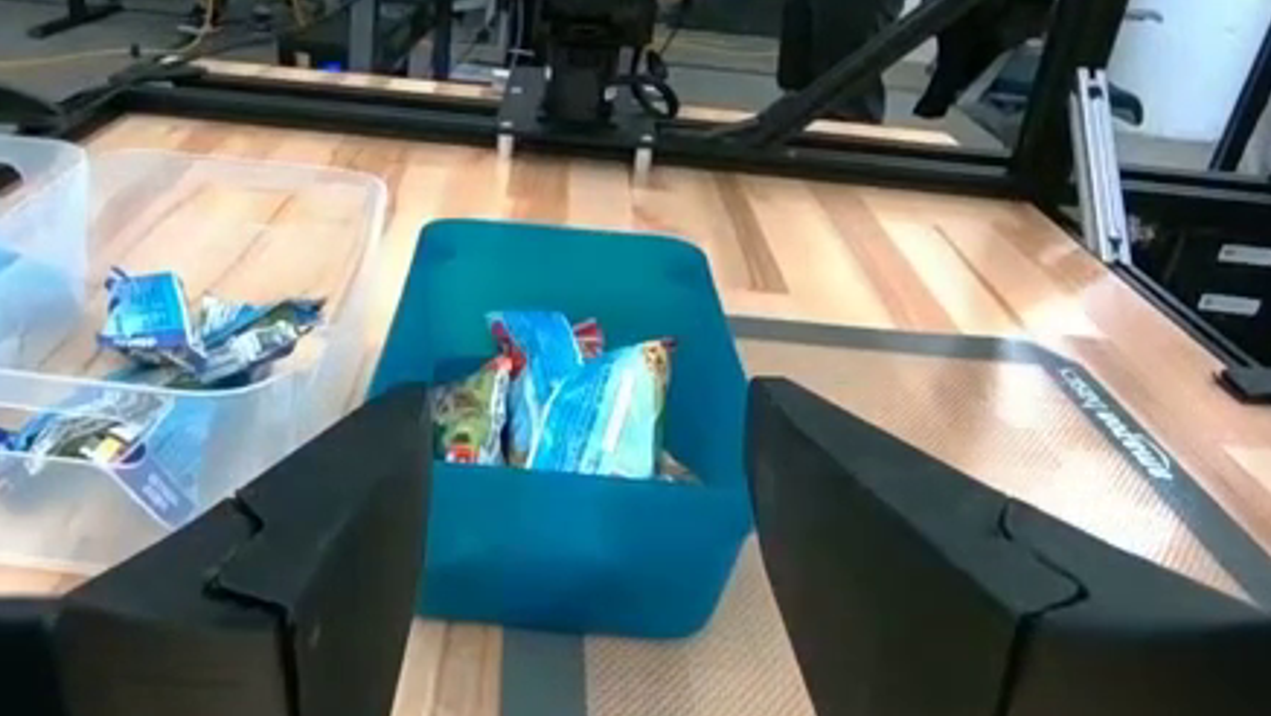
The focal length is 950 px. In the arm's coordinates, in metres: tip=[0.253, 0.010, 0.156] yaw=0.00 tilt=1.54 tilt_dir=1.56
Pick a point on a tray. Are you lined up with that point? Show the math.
Tray: pixel (562, 577)
Spot straight below the gripper: below the image
Gap right in the image ~ 0.017 m
Gap up in the image ~ 0.135 m
Image right, in the arm's axes = (cos(yaw), sin(yaw)) = (cos(0.00), sin(0.00)) = (1.000, 0.000)
Image up, in the arm's axes = (-sin(yaw), cos(yaw)) = (0.000, 1.000)
Move = gap right * image right + gap up * image up = 0.017 * (1.000, 0.000) + 0.135 * (0.000, 1.000) = (0.017, 0.135) m
New position = tip + move = (0.253, 0.010) + (0.017, 0.135) = (0.270, 0.145) m
Distance to move = sqrt(0.017**2 + 0.135**2) = 0.136 m
Lined up (within 0.02 m)? 0.136 >= 0.02, so no
